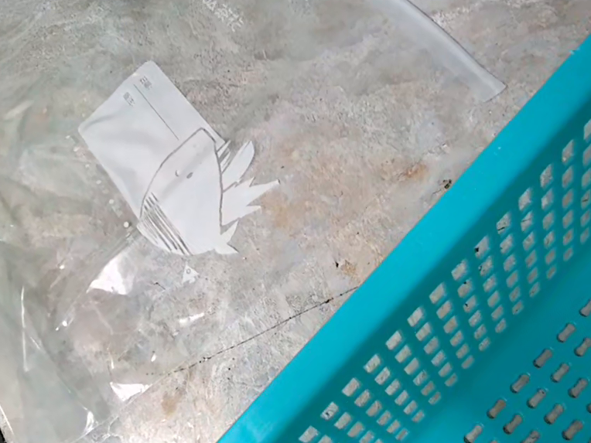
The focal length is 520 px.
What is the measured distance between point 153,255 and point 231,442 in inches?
7.21

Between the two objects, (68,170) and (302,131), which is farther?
(68,170)

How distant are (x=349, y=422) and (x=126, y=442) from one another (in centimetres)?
15.6

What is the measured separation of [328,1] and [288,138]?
0.317 feet

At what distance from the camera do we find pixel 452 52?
32.6 cm

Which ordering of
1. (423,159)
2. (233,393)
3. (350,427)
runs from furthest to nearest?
(423,159)
(233,393)
(350,427)

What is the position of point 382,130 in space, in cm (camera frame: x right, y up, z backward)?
(5.0, 4.8, -31.8)

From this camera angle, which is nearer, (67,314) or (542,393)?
(542,393)

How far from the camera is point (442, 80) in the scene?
1.051 ft

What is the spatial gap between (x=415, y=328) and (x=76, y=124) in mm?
305

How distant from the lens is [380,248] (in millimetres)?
290

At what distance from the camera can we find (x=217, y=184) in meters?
0.334

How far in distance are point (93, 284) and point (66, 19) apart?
0.224 metres

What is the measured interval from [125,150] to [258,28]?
120mm

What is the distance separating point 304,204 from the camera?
31.3 centimetres

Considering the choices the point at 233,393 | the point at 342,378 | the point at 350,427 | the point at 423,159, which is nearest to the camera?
the point at 342,378

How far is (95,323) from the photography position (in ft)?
1.044

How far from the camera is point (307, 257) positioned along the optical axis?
29.9 cm

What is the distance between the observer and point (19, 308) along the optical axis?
0.337 metres

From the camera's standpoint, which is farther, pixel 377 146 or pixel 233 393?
pixel 377 146

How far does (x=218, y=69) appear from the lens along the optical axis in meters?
0.370

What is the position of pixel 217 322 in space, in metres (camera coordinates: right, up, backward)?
(-0.046, -0.056, -0.298)

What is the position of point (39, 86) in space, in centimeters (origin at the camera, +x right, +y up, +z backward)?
(-20.4, 9.8, -41.4)
